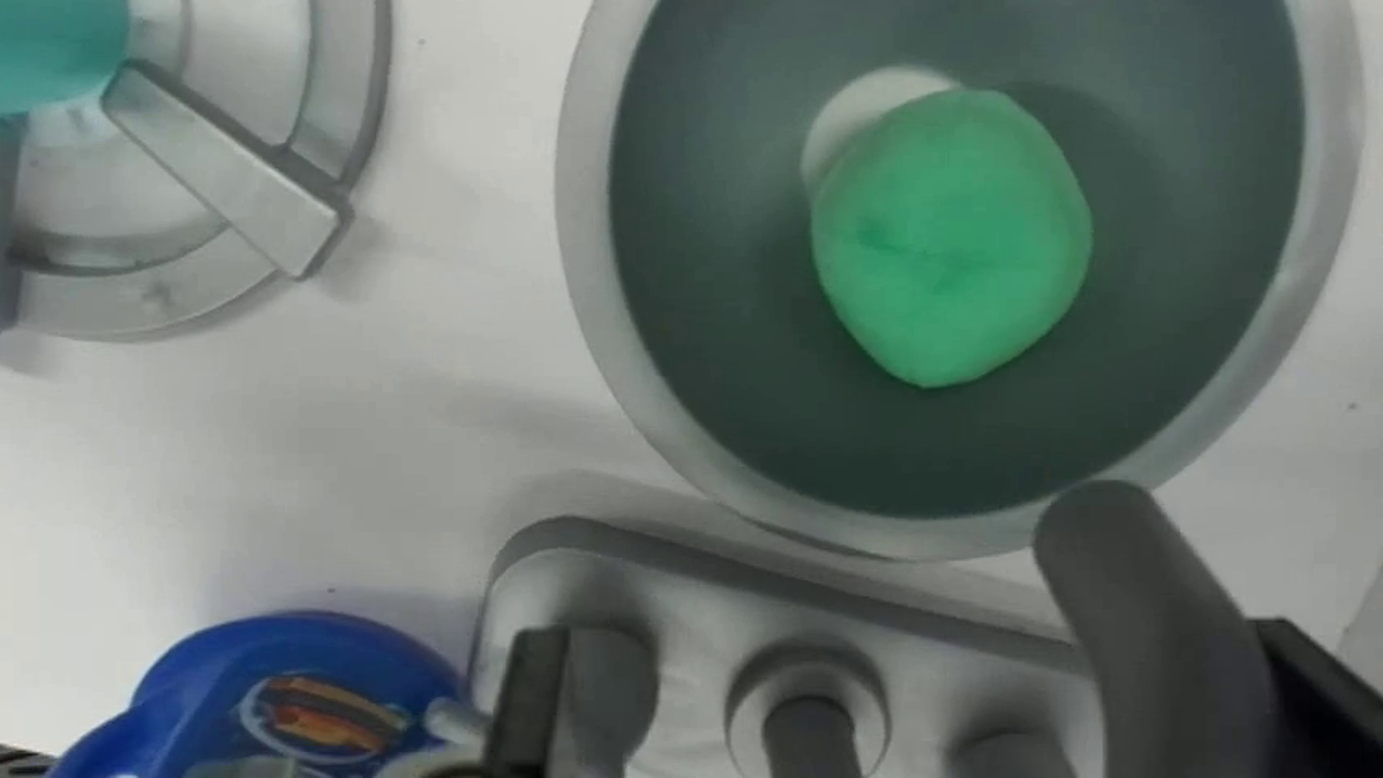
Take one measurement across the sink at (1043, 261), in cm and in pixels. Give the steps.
Physical size ~ 16.1 cm
Edge pixels: (565, 261), (1331, 261)
Size in pixels = 1331 - 565 = 766 px
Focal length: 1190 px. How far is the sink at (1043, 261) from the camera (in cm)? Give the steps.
Distance = focal length * physical size / size in pixels = 1190 * 16.1 / 766 = 25.0 cm
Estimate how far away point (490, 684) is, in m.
0.27
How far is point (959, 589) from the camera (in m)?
0.28
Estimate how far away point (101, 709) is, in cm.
29.6
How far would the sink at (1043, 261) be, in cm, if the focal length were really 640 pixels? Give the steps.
Distance = focal length * physical size / size in pixels = 640 * 16.1 / 766 = 13.5 cm
